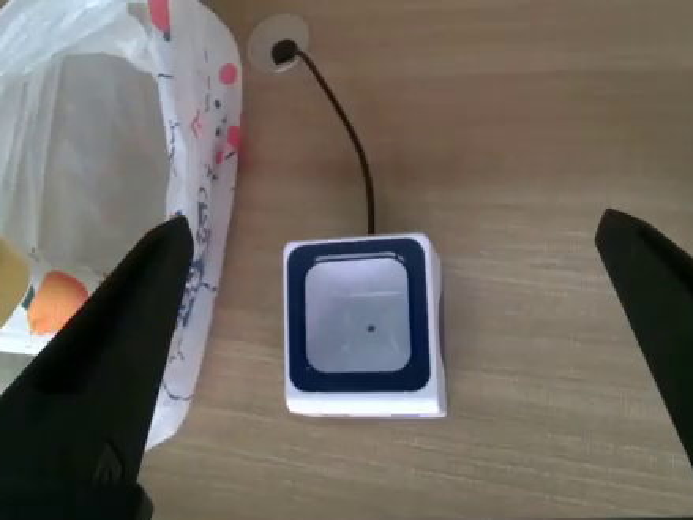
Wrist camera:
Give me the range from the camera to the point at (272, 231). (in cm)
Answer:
39.5
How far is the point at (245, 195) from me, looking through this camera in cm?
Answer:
41.2
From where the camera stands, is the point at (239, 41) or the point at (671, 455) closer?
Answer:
point at (671, 455)
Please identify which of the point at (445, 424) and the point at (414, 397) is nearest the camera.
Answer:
point at (414, 397)
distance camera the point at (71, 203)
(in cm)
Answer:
42.0
